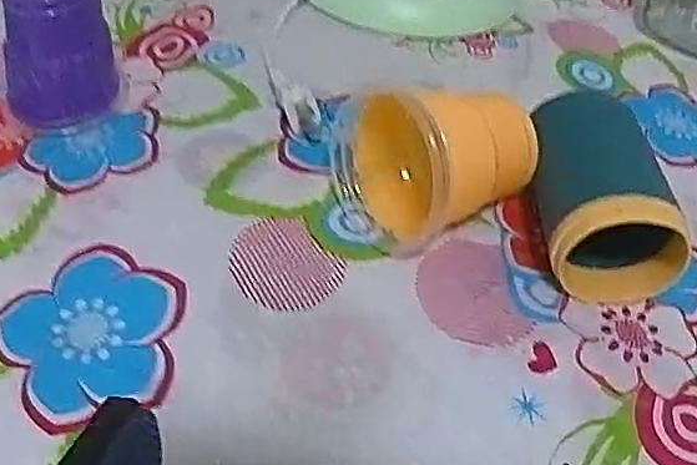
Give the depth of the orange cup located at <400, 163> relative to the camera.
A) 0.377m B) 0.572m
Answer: A
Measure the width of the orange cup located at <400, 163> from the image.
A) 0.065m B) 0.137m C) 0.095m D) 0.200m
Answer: A
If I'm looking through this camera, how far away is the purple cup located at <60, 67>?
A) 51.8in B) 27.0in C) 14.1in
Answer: C
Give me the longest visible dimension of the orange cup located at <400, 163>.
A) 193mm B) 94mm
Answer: B
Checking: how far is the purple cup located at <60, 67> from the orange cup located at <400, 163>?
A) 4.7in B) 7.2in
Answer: B
